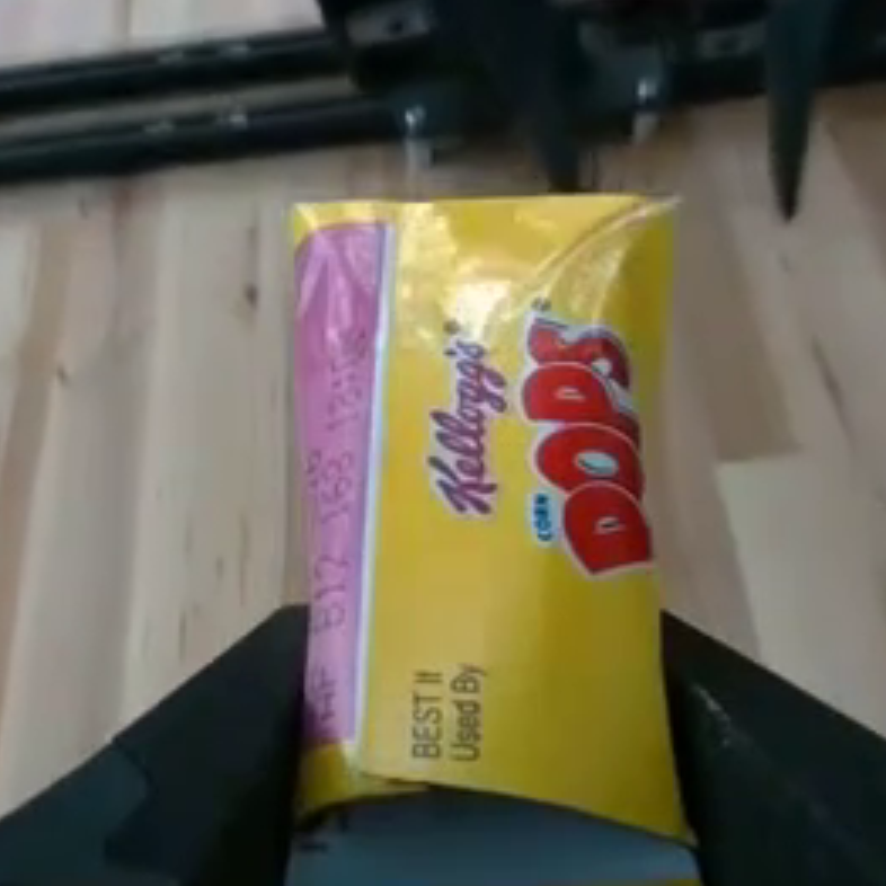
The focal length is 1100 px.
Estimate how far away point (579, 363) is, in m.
0.097
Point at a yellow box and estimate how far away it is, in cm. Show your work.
Position in the image: (492, 884)
Endpoints: (312, 608), (657, 608)
Size in pixels = 657 - 312 = 345 px
Actual size: about 2.8 cm
Distance from the camera = focal length * actual size / size in pixels = 1100 * 2.8 / 345 = 8.9 cm
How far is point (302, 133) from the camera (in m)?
0.535
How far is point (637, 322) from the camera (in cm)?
10.4
